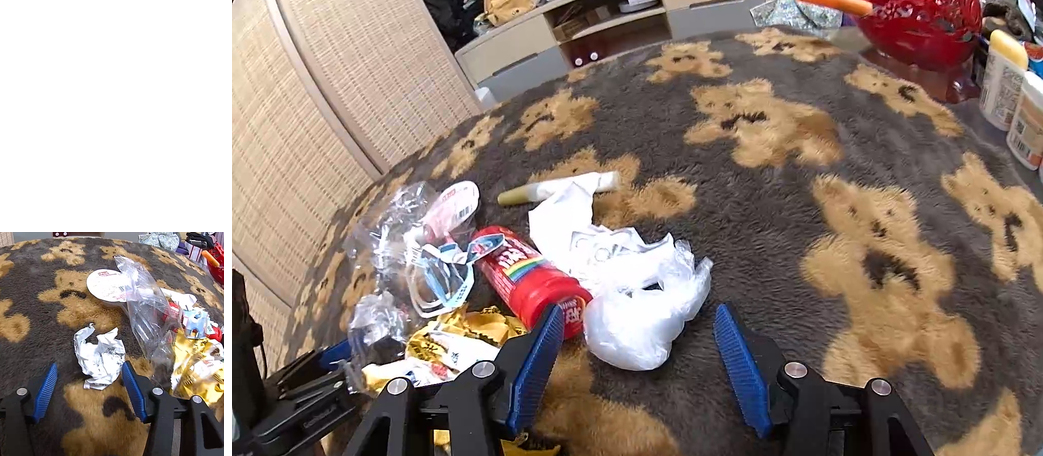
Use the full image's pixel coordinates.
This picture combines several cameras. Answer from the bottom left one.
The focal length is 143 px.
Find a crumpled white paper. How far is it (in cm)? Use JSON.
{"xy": [99, 358], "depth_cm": 12.5}
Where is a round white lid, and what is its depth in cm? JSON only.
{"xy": [107, 286], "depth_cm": 18.4}
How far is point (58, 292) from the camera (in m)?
0.192
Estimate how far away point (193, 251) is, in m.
1.126
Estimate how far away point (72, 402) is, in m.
0.110
